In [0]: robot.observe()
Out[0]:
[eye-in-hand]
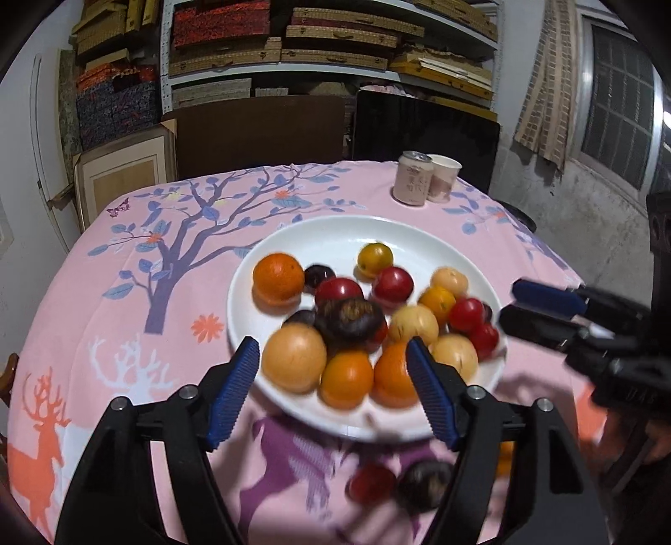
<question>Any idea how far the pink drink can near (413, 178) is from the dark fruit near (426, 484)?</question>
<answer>0.425m.</answer>
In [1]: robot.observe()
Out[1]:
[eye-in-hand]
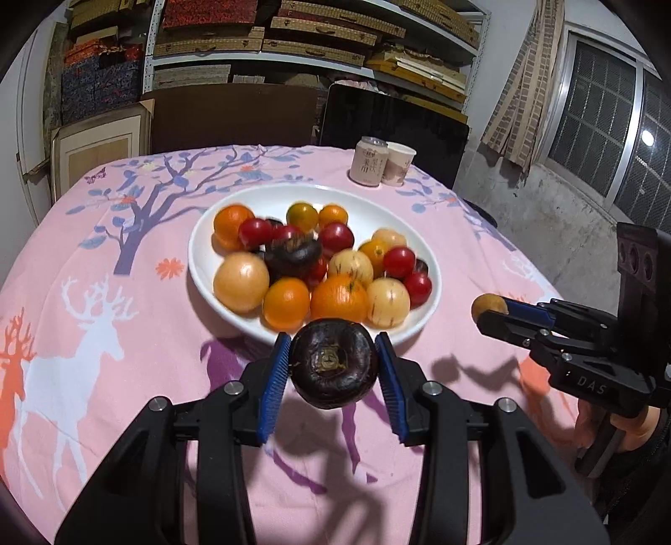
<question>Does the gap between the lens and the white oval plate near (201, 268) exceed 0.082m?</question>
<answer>Yes.</answer>
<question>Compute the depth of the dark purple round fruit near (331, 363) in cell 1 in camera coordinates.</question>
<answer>0.105m.</answer>
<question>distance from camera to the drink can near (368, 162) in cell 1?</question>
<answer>0.448m.</answer>
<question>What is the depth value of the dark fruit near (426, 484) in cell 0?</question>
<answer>0.113m.</answer>
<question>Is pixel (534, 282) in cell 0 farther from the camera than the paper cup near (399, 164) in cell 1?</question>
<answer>No.</answer>
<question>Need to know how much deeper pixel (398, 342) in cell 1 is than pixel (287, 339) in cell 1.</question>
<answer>0.062m.</answer>
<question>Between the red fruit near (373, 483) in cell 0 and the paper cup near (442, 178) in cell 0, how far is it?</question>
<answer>0.473m.</answer>
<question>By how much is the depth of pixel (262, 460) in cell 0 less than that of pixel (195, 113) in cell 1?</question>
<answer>0.776m.</answer>
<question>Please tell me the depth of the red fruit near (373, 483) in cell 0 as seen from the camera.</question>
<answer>0.114m.</answer>
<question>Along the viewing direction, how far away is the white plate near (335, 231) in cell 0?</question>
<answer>0.306m.</answer>
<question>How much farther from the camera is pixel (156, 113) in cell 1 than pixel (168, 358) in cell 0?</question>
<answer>0.631m.</answer>
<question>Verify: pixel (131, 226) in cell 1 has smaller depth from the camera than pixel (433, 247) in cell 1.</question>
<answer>Yes.</answer>
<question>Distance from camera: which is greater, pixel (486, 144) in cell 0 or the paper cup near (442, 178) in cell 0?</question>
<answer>Pixel (486, 144) in cell 0.</answer>
